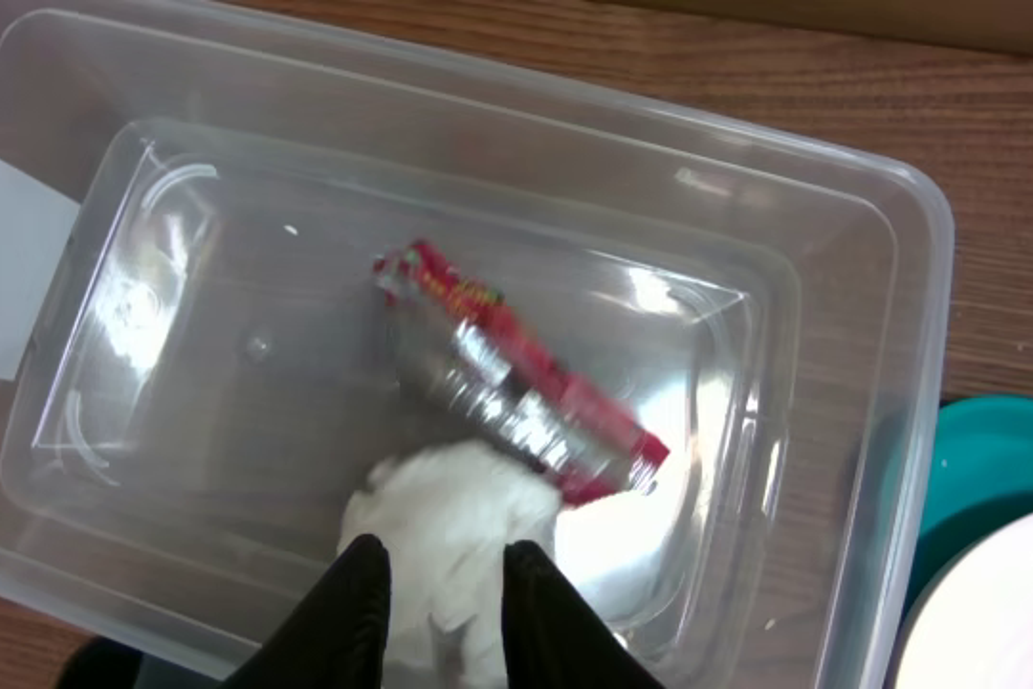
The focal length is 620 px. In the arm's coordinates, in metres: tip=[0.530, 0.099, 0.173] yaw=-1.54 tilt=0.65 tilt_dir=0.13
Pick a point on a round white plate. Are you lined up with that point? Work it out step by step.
Round white plate: at (978, 642)
Going straight down, the gripper lands at: (474, 503)
Error right in the image: about 0.193 m
Error up in the image: about -0.049 m
Image right, in the arm's axes = (cos(yaw), sin(yaw)) = (cos(-1.54), sin(-1.54)) = (0.031, -1.000)
Image up, in the arm's axes = (-sin(yaw), cos(yaw)) = (1.000, 0.031)
Move = error right * image right + error up * image up = 0.193 * (0.031, -1.000) + (-0.049) * (1.000, 0.031) = (-0.043, -0.195) m
Target = tip + move = (0.530, 0.099) + (-0.043, -0.195) = (0.487, -0.096) m
Distance to move = sqrt((-0.043)^2 + (-0.195)^2) = 0.200 m
Lined up (within 0.02 m)? 0.200 >= 0.02, so no
